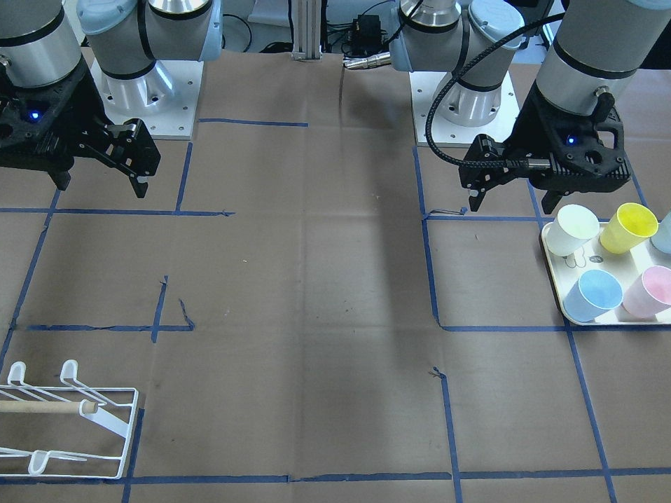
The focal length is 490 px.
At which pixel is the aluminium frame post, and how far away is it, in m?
(306, 14), 1.090 m
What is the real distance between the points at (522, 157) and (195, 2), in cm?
68.0
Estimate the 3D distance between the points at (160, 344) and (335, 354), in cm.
29.6
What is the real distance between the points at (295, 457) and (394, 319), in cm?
28.5
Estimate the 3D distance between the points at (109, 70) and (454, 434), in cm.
94.5
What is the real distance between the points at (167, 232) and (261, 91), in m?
0.42
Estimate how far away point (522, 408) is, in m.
0.80
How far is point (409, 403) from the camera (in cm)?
79.8
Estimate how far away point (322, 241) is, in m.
0.94
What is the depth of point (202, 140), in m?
1.05
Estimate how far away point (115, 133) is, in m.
0.49
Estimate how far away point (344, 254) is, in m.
0.94
